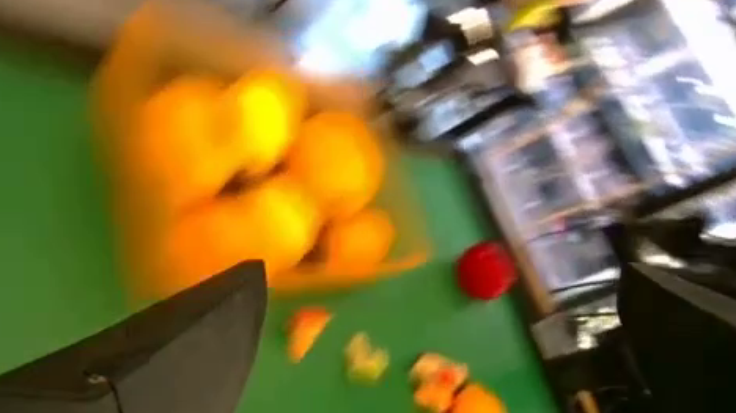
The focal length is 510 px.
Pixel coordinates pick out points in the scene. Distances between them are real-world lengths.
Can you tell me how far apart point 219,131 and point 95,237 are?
3.77 inches

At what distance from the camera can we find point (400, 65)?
281.2 cm

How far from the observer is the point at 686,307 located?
81 mm

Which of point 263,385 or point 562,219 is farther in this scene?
point 562,219

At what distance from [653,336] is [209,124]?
0.287 metres

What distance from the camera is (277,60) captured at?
0.409m

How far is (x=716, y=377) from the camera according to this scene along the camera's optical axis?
0.236 feet

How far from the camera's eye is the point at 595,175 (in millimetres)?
2976

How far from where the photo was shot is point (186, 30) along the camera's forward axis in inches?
13.43

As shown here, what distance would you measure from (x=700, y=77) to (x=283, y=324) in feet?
10.072

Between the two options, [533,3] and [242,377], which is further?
[533,3]

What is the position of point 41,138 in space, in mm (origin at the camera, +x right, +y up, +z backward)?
(-189, 39, -296)

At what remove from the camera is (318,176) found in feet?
1.287

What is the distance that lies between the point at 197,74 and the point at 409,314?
0.300 metres

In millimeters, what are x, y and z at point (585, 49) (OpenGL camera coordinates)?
(1285, 927, -2937)

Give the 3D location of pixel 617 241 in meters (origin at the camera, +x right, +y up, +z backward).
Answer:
(0.495, -0.068, -0.995)

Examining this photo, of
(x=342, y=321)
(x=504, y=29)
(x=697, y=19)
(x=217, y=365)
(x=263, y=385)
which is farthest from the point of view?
(x=697, y=19)

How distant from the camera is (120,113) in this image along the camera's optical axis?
309 millimetres

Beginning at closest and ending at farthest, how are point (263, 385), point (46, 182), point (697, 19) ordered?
point (46, 182), point (263, 385), point (697, 19)

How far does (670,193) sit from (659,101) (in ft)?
7.056

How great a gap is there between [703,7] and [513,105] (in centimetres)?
147.7

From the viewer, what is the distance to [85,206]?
300mm

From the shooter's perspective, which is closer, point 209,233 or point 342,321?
point 209,233
